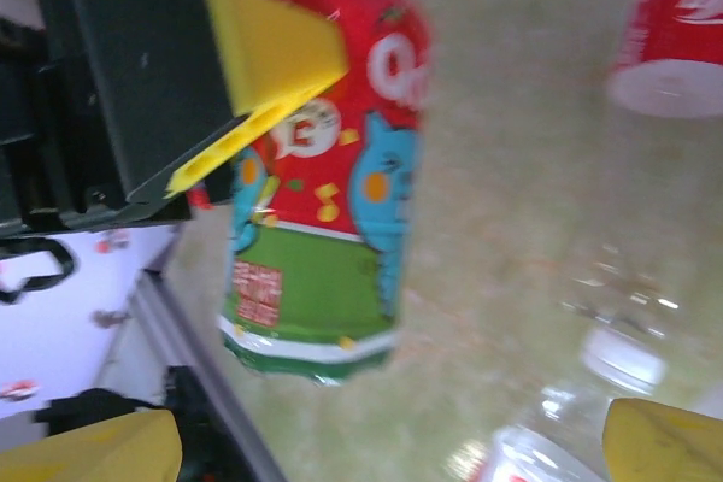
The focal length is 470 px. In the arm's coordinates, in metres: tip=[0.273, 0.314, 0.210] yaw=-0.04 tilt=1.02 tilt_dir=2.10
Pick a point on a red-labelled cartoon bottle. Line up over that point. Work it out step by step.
Red-labelled cartoon bottle: pixel (325, 182)
Spot straight below the gripper: (653, 420)
Offset right in the image: about -0.028 m
Offset up in the image: about 0.068 m
Image right, in the arm's axes = (cos(yaw), sin(yaw)) = (cos(-0.04), sin(-0.04)) = (0.999, -0.040)
Image up, in the arm's axes = (-sin(yaw), cos(yaw)) = (0.040, 0.999)
Move = offset right * image right + offset up * image up = -0.028 * (0.999, -0.040) + 0.068 * (0.040, 0.999) = (-0.025, 0.069) m
New position = tip + move = (0.273, 0.314) + (-0.025, 0.069) = (0.248, 0.383) m
Distance to move = sqrt((-0.025)^2 + 0.069^2) = 0.073 m
Lined up already (within 0.02 m)? 0.073 >= 0.02, so no
